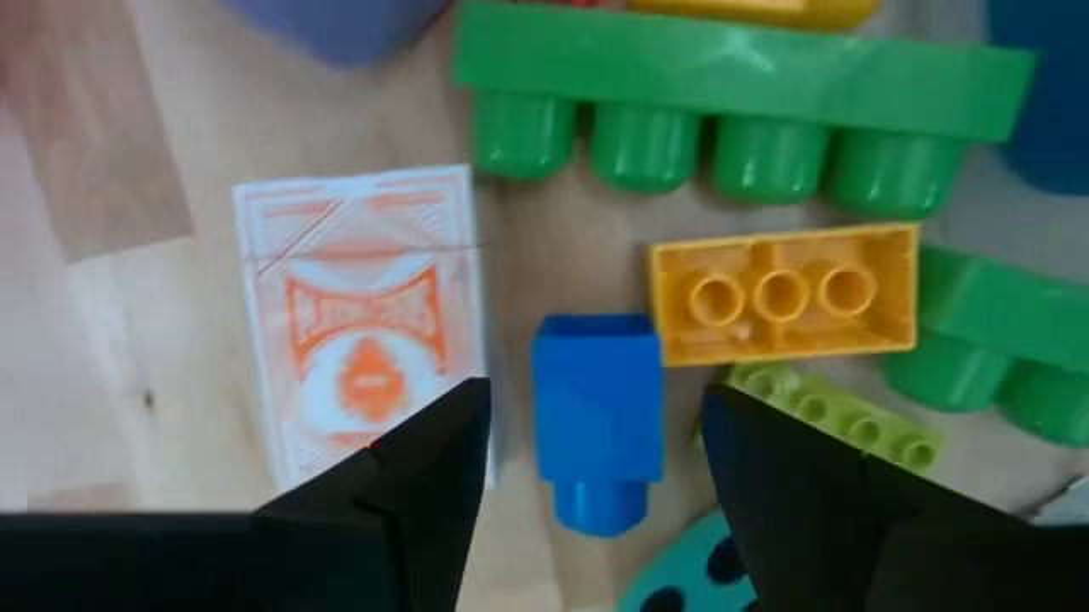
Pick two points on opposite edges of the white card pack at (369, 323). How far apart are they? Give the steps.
Physical span ≈ 6.7 cm
Edge pixels: (250, 338), (482, 309)
Apparent span = √((482 − 250)² + (338 − 309)²) = 234 px
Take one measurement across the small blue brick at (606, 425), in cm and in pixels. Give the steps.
Physical span ≈ 3.2 cm
Edge pixels: (535, 425), (662, 425)
Apparent span = 662 − 535 = 127 px
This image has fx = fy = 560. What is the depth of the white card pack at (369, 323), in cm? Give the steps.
Depth = focal length × physical span / apparent span = 560 × 6.7 / 234 = 16.0 cm
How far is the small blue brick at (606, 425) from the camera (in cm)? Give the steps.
Depth = focal length × physical span / apparent span = 560 × 3.2 / 127 = 14.1 cm
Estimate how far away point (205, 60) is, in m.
0.163
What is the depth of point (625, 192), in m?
0.160
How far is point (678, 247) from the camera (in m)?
0.137
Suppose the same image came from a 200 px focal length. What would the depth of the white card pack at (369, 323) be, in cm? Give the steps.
Depth = focal length × physical span / apparent span = 200 × 6.7 / 234 = 5.7 cm
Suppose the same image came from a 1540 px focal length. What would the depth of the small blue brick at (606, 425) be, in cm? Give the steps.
Depth = focal length × physical span / apparent span = 1540 × 3.2 / 127 = 38.8 cm
